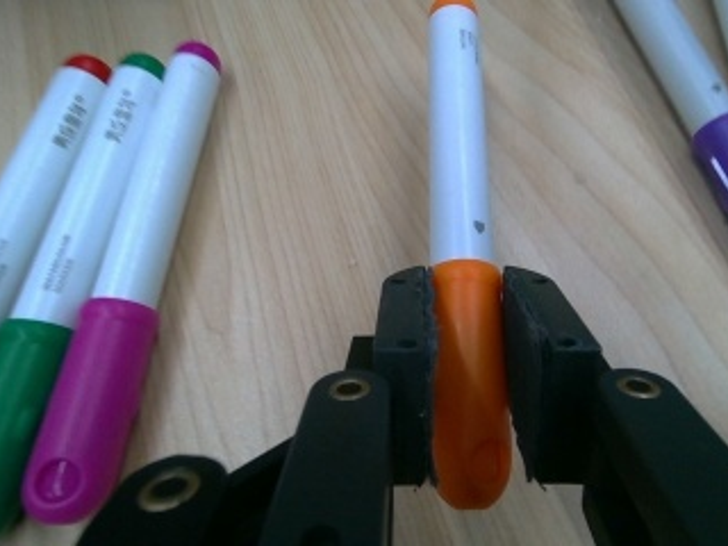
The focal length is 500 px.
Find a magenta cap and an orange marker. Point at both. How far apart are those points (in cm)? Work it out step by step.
Magenta cap: at (71, 474), depth ≈ 10.2 cm
Orange marker: at (469, 426), depth ≈ 8.4 cm
Difference in the image plane ≈ 8.3 cm
Depth difference = 10.2 − 8.4 = 1.8 cm
Straight-line distance = √(difference in the image plane² + depth difference²) = √(8.3² + 1.8²) = 8.5 cm
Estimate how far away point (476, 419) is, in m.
0.085
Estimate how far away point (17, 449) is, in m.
0.105
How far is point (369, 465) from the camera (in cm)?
5.4
